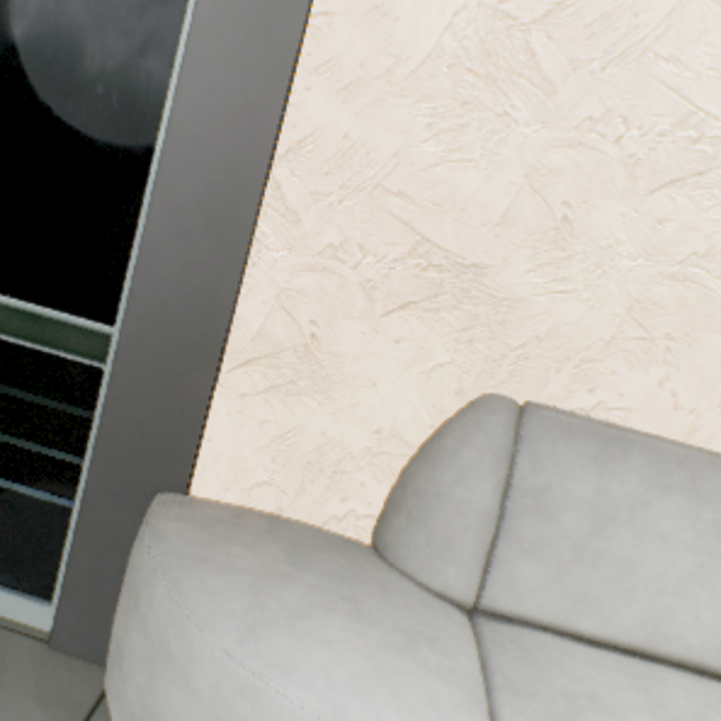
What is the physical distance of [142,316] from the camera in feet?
6.82

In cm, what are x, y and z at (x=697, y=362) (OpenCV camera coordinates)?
(84, 0, 208)

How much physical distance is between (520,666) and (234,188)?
1328mm

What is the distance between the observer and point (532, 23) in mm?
1980

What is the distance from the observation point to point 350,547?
200 cm

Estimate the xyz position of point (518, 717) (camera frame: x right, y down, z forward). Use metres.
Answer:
(0.28, 0.66, 1.48)

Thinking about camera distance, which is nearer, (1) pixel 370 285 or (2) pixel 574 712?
(2) pixel 574 712

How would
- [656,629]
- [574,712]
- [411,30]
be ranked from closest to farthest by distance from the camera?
[574,712] < [656,629] < [411,30]

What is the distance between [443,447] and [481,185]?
26.6 inches

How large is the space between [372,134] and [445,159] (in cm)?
20

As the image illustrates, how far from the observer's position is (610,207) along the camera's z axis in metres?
2.03

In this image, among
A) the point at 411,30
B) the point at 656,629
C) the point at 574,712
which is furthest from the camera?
the point at 411,30

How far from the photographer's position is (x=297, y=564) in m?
1.74

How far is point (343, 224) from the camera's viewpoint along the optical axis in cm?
206

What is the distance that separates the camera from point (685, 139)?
2007 millimetres

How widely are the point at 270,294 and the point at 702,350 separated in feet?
3.65

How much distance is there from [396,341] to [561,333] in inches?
16.6

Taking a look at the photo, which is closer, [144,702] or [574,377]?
[144,702]

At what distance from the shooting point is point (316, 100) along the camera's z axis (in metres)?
2.02

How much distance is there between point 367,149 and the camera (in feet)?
6.66

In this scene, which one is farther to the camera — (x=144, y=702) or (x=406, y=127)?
(x=406, y=127)

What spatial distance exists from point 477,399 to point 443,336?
0.19m

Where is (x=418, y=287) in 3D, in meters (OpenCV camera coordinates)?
(0.14, -0.19, 2.07)
